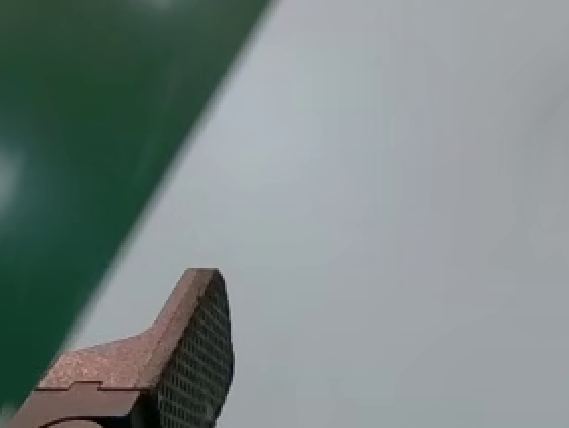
camera-to-spot at (310, 406) distance - 47.0 centimeters
camera-to-spot at (335, 420) distance - 46.0 centimeters
camera-to-spot at (278, 189) distance - 56.2 centimeters
camera-to-spot at (322, 278) distance - 51.5 centimeters
camera-to-spot at (549, 234) distance - 48.4 centimeters
camera-to-spot at (539, 126) distance - 53.0 centimeters
distance camera to the spot at (414, 86) - 57.7 centimeters
spatial distance the spot at (539, 126) to the spot at (310, 406) - 22.0 centimeters
